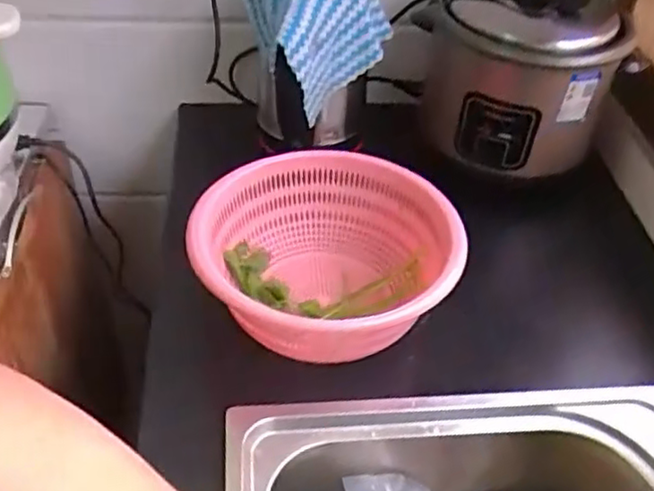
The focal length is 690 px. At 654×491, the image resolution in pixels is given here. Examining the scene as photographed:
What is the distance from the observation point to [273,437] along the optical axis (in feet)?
2.047

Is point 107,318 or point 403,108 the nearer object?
point 403,108

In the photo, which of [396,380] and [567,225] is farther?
[567,225]

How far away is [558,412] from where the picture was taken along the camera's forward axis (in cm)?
64.6

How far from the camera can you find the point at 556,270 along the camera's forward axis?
105.5cm

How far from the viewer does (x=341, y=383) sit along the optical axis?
0.653 metres

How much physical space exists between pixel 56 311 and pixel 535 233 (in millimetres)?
745

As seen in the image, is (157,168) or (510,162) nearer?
(510,162)

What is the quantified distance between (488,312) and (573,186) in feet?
0.828

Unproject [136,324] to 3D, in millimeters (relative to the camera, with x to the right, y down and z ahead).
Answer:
(-315, 131, 1145)

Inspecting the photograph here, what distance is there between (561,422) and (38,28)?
28.90 inches

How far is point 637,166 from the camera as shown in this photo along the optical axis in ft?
3.022

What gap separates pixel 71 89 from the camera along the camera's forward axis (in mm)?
932

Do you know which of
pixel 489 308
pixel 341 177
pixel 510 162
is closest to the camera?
pixel 341 177

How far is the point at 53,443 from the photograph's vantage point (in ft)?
0.954

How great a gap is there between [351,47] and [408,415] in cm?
42.7

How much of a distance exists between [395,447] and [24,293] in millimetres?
435

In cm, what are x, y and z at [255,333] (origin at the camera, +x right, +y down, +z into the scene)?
(-6.3, 7.9, 61.7)

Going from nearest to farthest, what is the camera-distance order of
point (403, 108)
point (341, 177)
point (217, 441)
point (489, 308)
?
point (217, 441)
point (341, 177)
point (403, 108)
point (489, 308)

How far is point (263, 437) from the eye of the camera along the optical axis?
621 millimetres

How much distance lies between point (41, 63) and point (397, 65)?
456 mm

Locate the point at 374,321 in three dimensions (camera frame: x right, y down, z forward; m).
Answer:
(0.041, 0.065, 0.594)

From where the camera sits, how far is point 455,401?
64.7 centimetres
